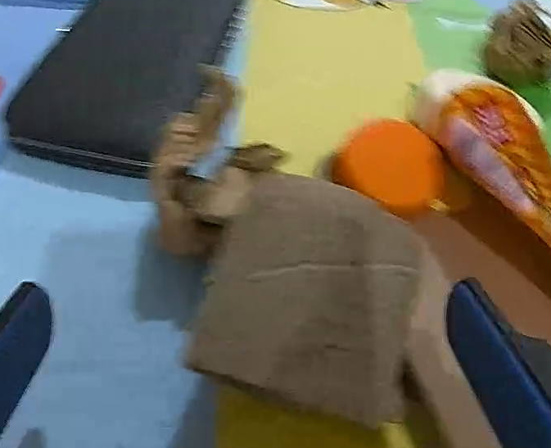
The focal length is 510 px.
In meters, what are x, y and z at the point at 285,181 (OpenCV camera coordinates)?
(0.002, -0.010, 0.124)

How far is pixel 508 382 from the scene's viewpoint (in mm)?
84

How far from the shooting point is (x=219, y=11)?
0.786 ft

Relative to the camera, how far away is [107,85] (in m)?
0.196

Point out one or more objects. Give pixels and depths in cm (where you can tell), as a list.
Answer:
- flattened brown paper bag (312, 291): 11.1 cm
- stiff cardboard sheet (476, 414)
- tabletop (99, 332): 14.5 cm
- black case (128, 66): 20.4 cm

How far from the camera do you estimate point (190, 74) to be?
20.7 centimetres

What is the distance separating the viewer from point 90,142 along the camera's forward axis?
0.588 ft

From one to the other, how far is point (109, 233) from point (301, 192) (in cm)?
8.0

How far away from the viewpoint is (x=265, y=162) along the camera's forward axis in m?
0.172

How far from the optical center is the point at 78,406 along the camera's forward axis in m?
0.130

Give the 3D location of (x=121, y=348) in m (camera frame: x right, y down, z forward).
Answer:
(-0.045, 0.038, 0.143)

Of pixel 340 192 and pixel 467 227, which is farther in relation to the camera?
pixel 467 227

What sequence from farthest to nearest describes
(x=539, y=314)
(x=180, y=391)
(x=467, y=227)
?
1. (x=467, y=227)
2. (x=539, y=314)
3. (x=180, y=391)

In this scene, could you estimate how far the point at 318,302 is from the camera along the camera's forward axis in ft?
0.361

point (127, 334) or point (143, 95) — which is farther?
point (143, 95)

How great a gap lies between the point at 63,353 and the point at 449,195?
0.149 m

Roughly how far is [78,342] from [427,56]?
22.4cm

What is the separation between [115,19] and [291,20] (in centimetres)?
9.9
